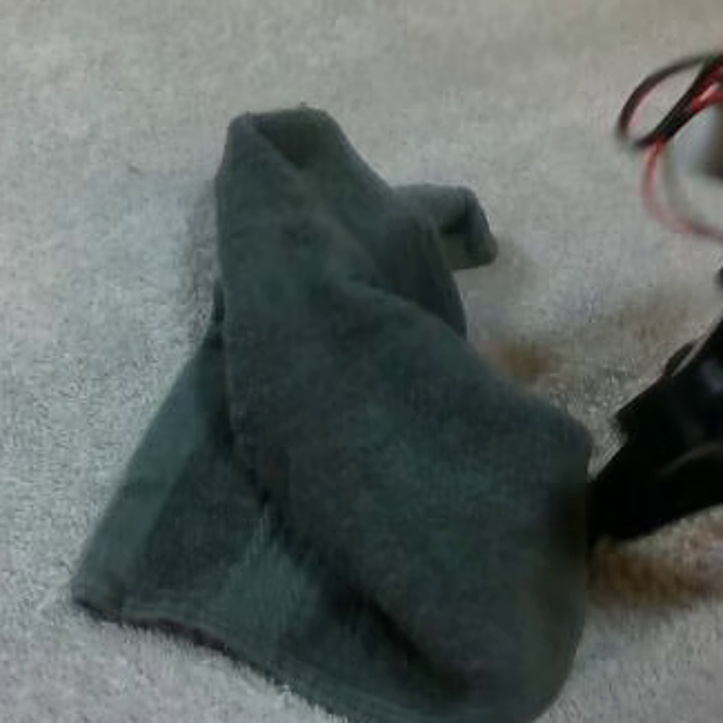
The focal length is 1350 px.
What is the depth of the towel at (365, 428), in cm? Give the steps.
Actual size ≈ 13.4 cm
Endpoints: (186, 367), (584, 503)
Size in pixels = √((584 − 186)² + (503 − 367)²) = 421 px
Depth = focal length × actual size / size in pixels = 1350 × 13.4 / 421 = 43.0 cm
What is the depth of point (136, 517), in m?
0.399
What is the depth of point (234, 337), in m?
0.404
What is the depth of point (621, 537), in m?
0.428
